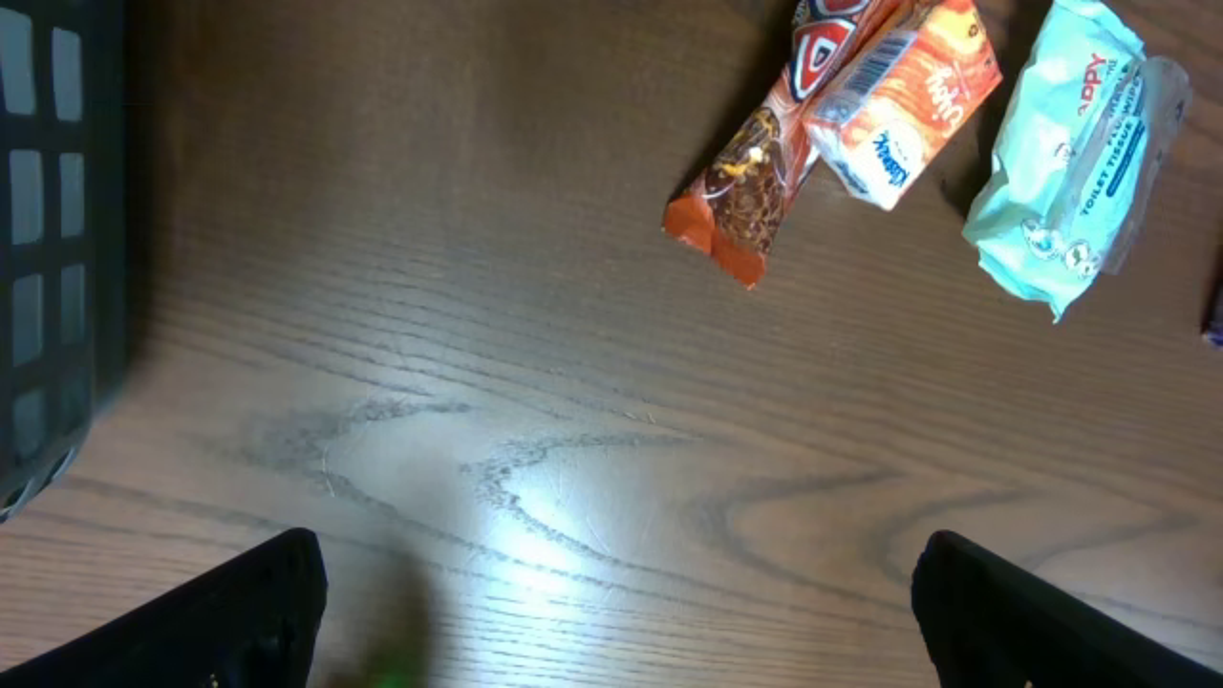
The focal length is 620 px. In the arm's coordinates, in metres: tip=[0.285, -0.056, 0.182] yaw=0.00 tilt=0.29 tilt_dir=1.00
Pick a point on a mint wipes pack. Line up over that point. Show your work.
Mint wipes pack: pixel (1101, 98)
Going straight down, the gripper lands at: (547, 327)
Error right in the image: about 0.223 m
Error up in the image: about 0.100 m
Image right, in the arm's axes = (cos(yaw), sin(yaw)) = (cos(0.00), sin(0.00)) = (1.000, 0.000)
Image up, in the arm's axes = (-sin(yaw), cos(yaw)) = (0.000, 1.000)
Move = error right * image right + error up * image up = 0.223 * (1.000, 0.000) + 0.100 * (0.000, 1.000) = (0.223, 0.100) m
Goal = tip + move = (0.285, -0.056) + (0.223, 0.100) = (0.508, 0.044) m
Length of the move = sqrt(0.223^2 + 0.100^2) = 0.244 m
Lined up before moving (within 0.02 m)? 0.244 >= 0.02, so no
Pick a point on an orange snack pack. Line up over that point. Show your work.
Orange snack pack: pixel (902, 98)
Going straight down, the gripper lands at: (547, 327)
Error right in the image: about 0.135 m
Error up in the image: about 0.096 m
Image right, in the arm's axes = (cos(yaw), sin(yaw)) = (cos(0.00), sin(0.00)) = (1.000, 0.000)
Image up, in the arm's axes = (-sin(yaw), cos(yaw)) = (0.000, 1.000)
Move = error right * image right + error up * image up = 0.135 * (1.000, 0.000) + 0.096 * (0.000, 1.000) = (0.135, 0.096) m
Goal = tip + move = (0.285, -0.056) + (0.135, 0.096) = (0.420, 0.040) m
Length of the move = sqrt(0.135^2 + 0.096^2) = 0.166 m
Lined up before moving (within 0.02 m)? 0.166 >= 0.02, so no
